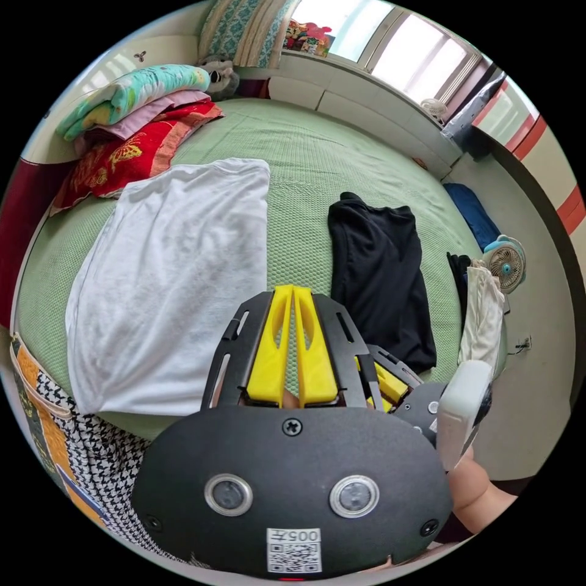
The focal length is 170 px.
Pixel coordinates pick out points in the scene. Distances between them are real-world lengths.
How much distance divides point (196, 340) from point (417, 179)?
1271mm

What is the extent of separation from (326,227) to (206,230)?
23.4 centimetres

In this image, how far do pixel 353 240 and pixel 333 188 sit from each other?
0.20 meters

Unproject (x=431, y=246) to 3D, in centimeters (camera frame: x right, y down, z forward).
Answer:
(46.1, -17.1, 45.5)

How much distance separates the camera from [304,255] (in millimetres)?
292

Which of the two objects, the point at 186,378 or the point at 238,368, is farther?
the point at 186,378

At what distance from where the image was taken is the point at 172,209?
18.9cm

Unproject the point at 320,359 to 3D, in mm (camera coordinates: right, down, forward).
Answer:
(12, 29, 75)

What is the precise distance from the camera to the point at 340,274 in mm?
282

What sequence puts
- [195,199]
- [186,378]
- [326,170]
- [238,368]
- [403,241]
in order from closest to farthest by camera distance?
[238,368] < [186,378] < [195,199] < [403,241] < [326,170]

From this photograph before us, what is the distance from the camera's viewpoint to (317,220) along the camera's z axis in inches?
13.02

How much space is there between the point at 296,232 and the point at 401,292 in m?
0.24

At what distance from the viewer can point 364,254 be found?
29.6 cm

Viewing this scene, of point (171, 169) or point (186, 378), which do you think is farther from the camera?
point (171, 169)

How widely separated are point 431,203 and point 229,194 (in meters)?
0.96

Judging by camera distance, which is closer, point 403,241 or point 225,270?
point 225,270

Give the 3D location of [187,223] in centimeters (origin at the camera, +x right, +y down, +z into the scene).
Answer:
(-14.3, -9.9, 19.0)

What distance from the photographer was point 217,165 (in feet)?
0.72

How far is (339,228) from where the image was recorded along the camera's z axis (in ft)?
1.03

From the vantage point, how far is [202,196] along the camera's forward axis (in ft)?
0.69

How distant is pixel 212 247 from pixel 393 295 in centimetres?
31.6

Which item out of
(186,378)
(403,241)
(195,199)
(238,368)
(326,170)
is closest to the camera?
(238,368)

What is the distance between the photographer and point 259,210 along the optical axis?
212 mm
